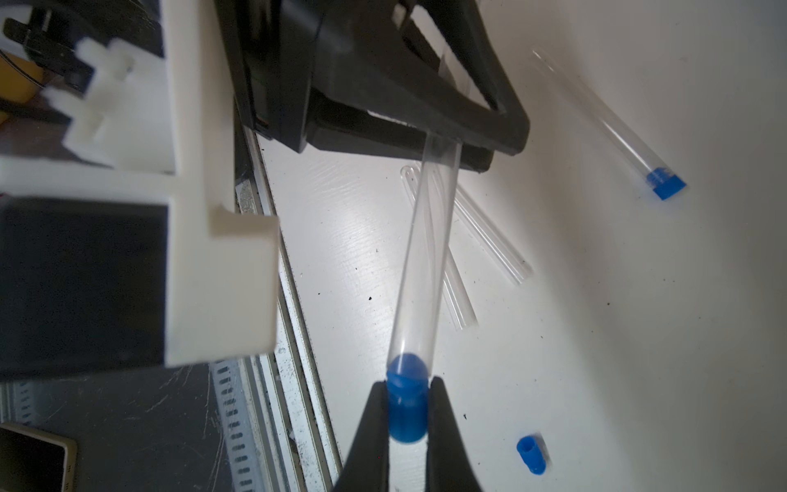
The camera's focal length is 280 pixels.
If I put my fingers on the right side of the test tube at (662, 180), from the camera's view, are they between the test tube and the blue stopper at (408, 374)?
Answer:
No
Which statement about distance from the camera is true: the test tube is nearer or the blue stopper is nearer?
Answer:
The blue stopper is nearer
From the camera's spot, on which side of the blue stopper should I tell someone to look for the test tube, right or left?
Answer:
Right
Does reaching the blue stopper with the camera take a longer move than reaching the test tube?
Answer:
No
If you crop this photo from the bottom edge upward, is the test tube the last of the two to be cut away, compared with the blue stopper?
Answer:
Yes
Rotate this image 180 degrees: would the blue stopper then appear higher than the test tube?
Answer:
Yes
